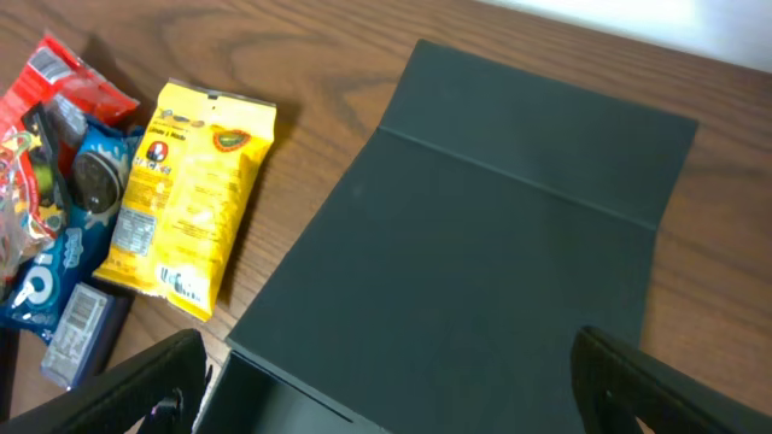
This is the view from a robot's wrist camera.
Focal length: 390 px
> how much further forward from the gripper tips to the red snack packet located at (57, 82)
0.27 meters.
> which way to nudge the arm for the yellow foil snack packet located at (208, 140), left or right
Left.
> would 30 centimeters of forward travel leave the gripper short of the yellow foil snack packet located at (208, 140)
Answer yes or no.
No.
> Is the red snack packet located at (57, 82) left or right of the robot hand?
Left.
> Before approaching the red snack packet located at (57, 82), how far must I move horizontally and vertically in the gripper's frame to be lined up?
Left 0.27 meters, up 0.04 meters.
